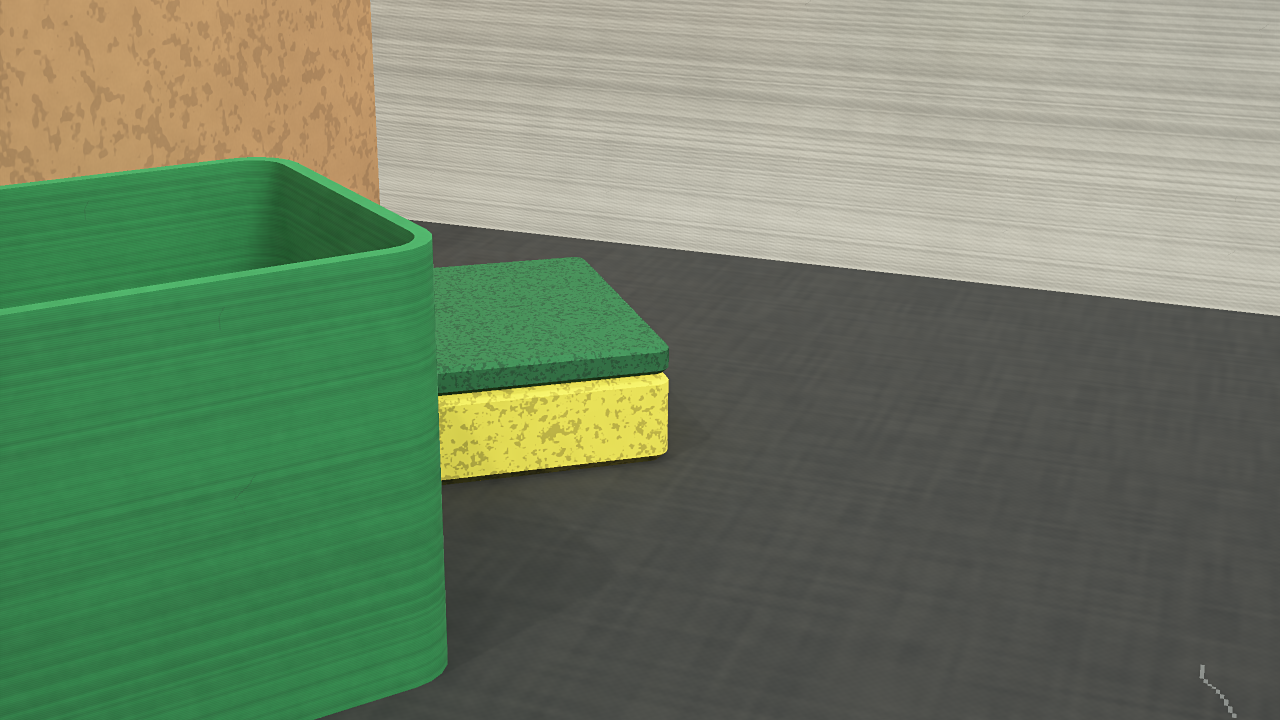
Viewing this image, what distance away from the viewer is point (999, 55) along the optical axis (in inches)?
22.52

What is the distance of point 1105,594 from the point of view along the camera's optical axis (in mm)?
280

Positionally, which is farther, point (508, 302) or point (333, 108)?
point (333, 108)

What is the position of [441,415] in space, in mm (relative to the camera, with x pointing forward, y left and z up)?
(313, 39, -11)

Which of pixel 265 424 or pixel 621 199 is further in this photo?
pixel 621 199

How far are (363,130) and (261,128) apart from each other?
5.7 centimetres

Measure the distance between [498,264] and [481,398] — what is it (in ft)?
0.223

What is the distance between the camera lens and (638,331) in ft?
1.087

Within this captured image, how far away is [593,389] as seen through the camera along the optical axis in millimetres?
321

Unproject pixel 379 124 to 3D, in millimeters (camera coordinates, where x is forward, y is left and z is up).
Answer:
(669, 109, 99)

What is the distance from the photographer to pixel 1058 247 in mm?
587

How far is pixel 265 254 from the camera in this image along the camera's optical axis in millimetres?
283

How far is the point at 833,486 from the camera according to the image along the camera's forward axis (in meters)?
0.321

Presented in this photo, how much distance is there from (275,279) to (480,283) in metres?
0.146

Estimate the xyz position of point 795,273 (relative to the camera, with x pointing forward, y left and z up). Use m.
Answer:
(0.459, -0.045, 0.025)

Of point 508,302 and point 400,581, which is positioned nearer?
point 400,581

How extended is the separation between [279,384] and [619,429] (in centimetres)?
11.5

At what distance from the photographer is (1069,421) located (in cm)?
35.5

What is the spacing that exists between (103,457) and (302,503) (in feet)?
0.098

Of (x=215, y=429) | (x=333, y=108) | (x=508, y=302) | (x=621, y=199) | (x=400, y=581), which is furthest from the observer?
(x=621, y=199)

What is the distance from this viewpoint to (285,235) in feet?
0.918

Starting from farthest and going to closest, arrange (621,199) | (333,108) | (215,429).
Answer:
1. (621,199)
2. (333,108)
3. (215,429)

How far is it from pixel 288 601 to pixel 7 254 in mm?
79
